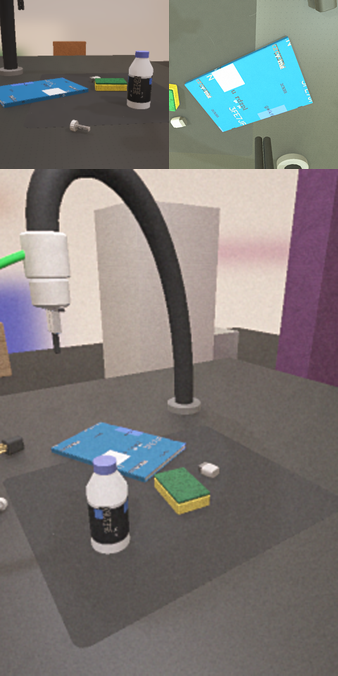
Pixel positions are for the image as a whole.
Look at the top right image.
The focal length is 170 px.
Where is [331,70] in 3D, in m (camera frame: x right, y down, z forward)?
(0.155, -0.028, 0.334)

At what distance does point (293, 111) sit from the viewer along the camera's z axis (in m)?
0.393

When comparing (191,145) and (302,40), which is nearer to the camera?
(302,40)

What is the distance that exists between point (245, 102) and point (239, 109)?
0.085 ft

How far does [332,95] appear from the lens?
0.366m

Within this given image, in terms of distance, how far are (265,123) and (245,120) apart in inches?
2.08

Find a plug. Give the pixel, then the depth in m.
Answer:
(178,121), 0.400 m

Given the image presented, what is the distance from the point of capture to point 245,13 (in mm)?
280

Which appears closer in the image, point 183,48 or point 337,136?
point 183,48

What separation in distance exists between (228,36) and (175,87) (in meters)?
0.164

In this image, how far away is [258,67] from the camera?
1.056ft

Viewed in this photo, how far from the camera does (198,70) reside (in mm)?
340

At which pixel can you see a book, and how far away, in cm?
[252,87], 34.7 cm

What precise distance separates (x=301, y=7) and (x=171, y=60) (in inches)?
10.38

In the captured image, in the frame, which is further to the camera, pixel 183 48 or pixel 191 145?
pixel 191 145

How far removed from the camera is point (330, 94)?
36.5 centimetres

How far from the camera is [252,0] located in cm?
27.0

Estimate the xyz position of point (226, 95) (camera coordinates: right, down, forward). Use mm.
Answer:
(-60, 24, 361)

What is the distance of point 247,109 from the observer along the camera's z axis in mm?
381
